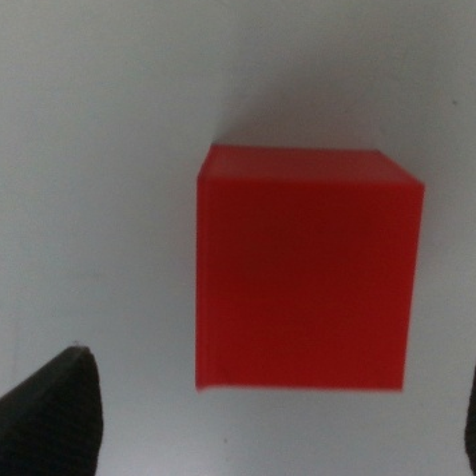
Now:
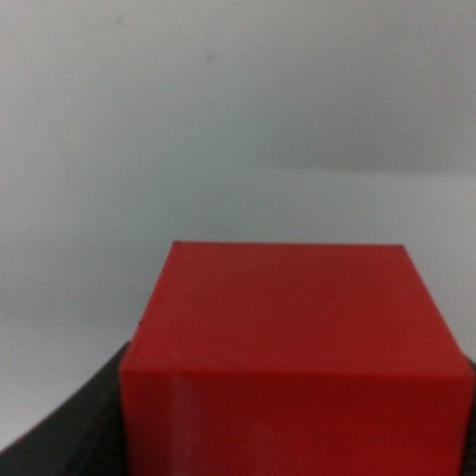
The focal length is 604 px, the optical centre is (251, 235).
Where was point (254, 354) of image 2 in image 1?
moved
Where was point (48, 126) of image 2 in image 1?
out of view
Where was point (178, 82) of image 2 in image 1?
out of view
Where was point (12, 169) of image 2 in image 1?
out of view
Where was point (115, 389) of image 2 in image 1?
on the gripper
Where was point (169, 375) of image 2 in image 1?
moved
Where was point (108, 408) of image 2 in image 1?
on the gripper
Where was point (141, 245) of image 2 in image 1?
out of view
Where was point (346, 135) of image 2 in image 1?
out of view
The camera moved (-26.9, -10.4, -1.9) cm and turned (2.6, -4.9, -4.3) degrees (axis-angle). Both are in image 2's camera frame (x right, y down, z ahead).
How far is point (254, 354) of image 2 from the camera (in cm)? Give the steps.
Match in image 1: it moved, so can't triangulate
Depth ≈ 9.7 cm
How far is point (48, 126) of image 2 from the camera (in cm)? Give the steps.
Match in image 1: out of view, so can't triangulate
Depth ≈ 19.2 cm
